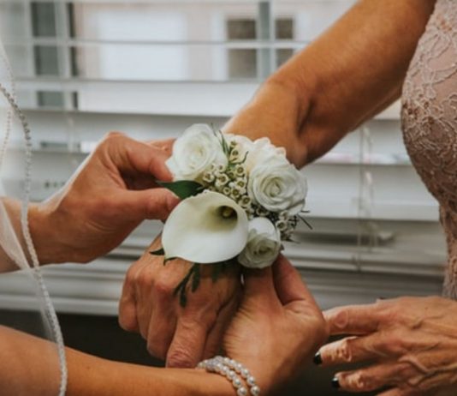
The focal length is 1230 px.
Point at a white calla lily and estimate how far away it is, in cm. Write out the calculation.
Position in the image: (205, 229)
Edge pixels: (162, 238), (247, 220)
Size in the image = sqrt((247 - 162)^2 + (238 - 220)^2) = 87 px
True size: about 6.7 cm
Depth = focal length * true size / size in the image = 1230 * 6.7 / 87 = 94.7 cm
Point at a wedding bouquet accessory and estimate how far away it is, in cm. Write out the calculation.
Position in the image: (229, 201)
Edge pixels: (181, 304), (262, 138)
Size in the image = sqrt((262 - 181)^2 + (304 - 138)^2) = 185 px
True size: about 14.3 cm
Depth = focal length * true size / size in the image = 1230 * 14.3 / 185 = 95.1 cm
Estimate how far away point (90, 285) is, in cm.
140.1
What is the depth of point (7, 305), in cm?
85.5
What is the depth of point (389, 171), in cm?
135.0
